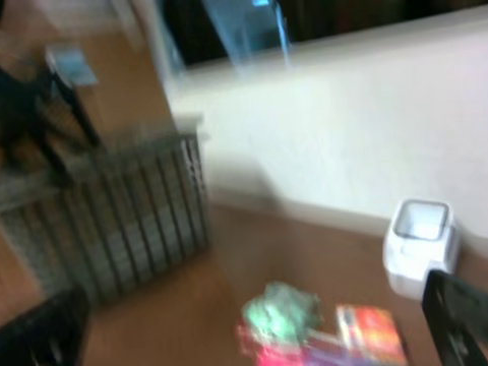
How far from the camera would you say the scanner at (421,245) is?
19.8 inches
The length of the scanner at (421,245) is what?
6.5 inches
